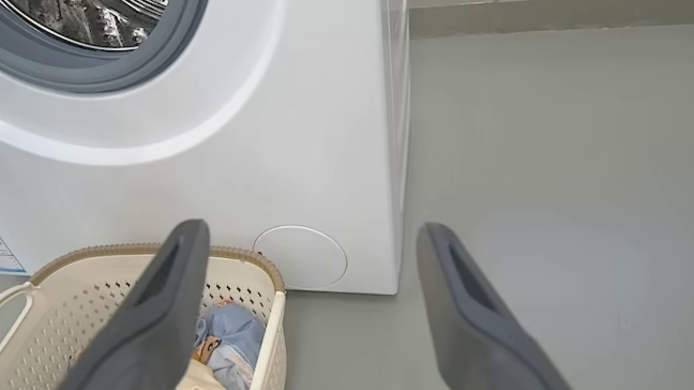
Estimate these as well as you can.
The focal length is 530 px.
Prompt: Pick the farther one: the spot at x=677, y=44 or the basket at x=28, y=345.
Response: The spot at x=677, y=44.

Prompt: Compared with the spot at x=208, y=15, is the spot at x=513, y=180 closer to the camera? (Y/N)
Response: N.

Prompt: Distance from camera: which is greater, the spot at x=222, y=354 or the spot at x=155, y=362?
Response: The spot at x=222, y=354.

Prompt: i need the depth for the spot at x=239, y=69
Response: 17.4 inches.

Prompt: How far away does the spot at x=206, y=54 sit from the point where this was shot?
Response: 17.2 inches.

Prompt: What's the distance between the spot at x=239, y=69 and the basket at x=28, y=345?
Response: 13.4 inches.

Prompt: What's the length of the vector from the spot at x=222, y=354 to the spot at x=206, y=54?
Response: 10.6 inches.

